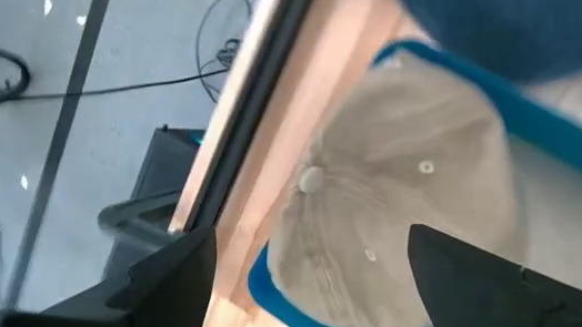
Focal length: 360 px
* **the spot at (80, 123) depth (centimeters):** 136.9
* **est. distance the spot at (242, 267) to the spot at (20, 205) (centimeters):** 163.1
* **distance between the spot at (342, 245) and the spot at (149, 61) (centimeters):** 124.7
* **closer one (the spot at (342, 245), the spot at (499, 196)):** spot at (499, 196)
* **the spot at (300, 213) camera range (centimeters):** 21.1
* **the spot at (242, 267) compared to the spot at (149, 61), nearer:** spot at (242, 267)
* **camera depth of the spot at (20, 205) (centimeters):** 149.0
